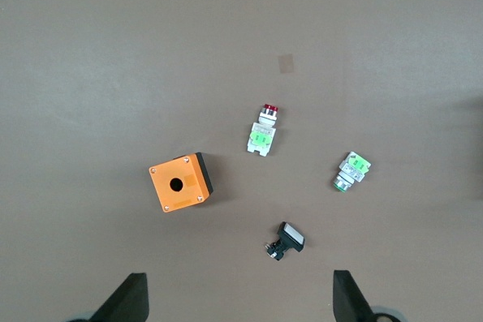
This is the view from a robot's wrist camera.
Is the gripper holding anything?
No, the gripper's jaws are empty.
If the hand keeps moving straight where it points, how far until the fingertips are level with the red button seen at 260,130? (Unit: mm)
353 millimeters.
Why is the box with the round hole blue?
The box with the round hole is actually orange, with a black base.
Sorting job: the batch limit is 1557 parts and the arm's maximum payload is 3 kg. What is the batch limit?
1557 parts
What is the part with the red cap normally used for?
Pressing to control a machine
